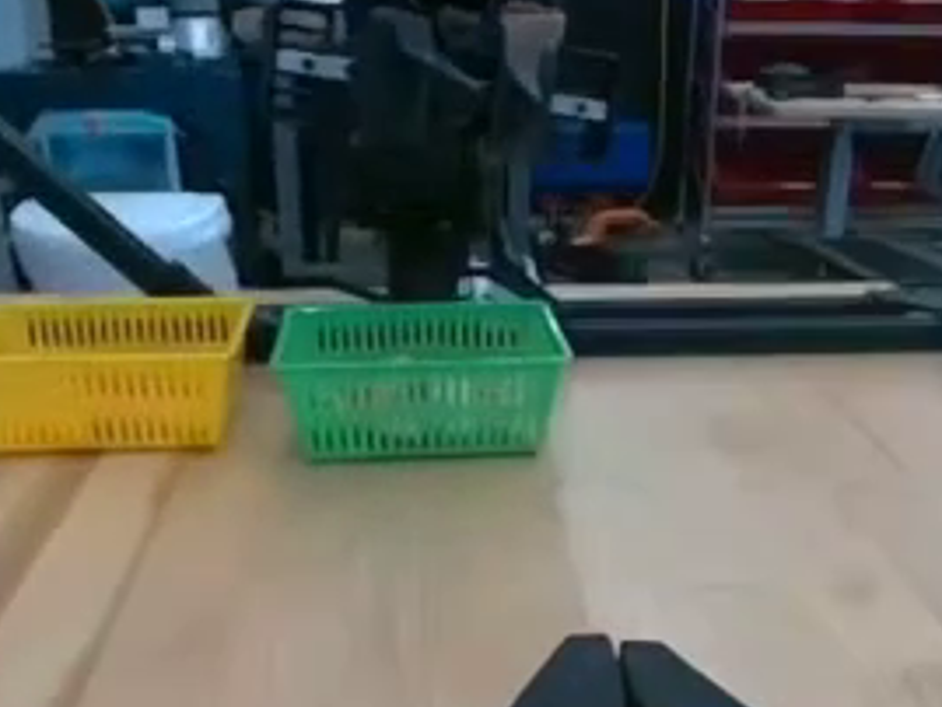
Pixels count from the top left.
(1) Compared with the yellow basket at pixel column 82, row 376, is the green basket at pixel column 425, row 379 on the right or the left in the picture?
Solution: Right.
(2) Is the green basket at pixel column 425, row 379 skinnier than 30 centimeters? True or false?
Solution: True.
